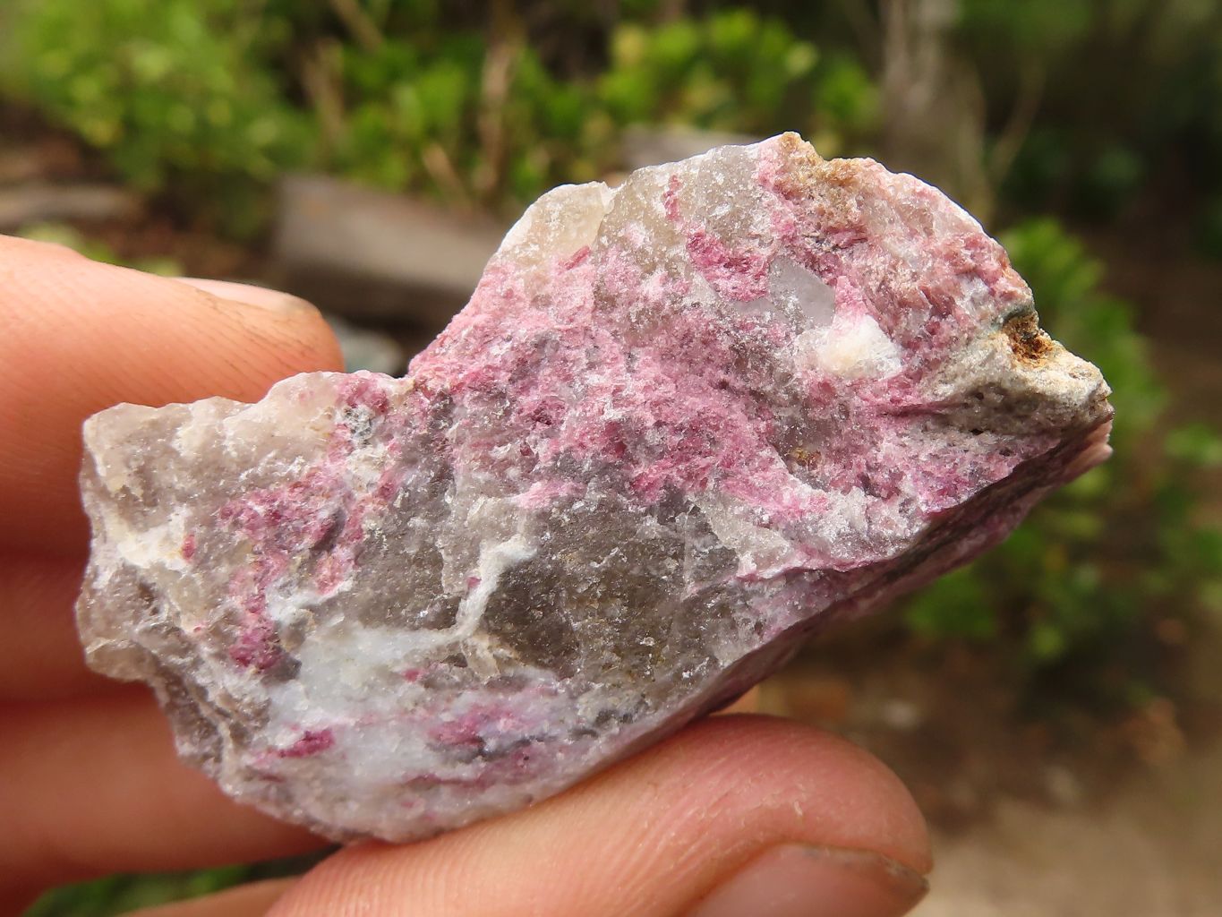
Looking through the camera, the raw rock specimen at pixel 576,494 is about 0.074 meters away.
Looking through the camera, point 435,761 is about 0.078 meters away.
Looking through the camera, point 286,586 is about 0.075 meters away.
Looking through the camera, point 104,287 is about 0.085 meters away.
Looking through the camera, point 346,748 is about 0.077 meters away.
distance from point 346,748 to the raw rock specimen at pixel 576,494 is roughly 0.019 meters
